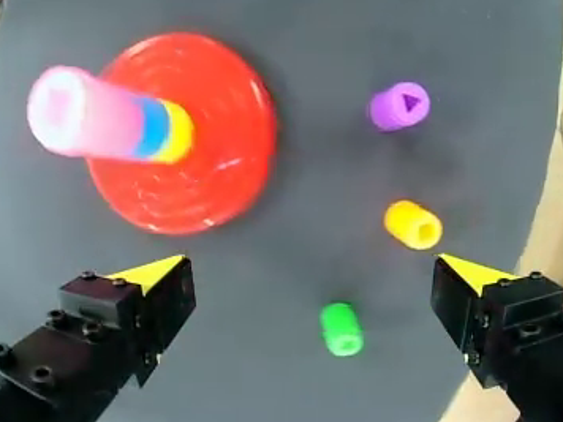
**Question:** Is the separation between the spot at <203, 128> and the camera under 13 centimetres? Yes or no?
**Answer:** no

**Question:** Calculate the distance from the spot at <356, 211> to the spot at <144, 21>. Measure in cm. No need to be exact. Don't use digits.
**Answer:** twenty-six centimetres

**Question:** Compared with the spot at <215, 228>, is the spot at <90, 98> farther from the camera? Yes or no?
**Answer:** no

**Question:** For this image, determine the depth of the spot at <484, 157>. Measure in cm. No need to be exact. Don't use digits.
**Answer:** twenty-seven centimetres

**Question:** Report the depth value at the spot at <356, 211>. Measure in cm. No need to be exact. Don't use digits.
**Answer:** twenty-eight centimetres

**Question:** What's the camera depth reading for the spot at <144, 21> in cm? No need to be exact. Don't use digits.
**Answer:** twenty-six centimetres

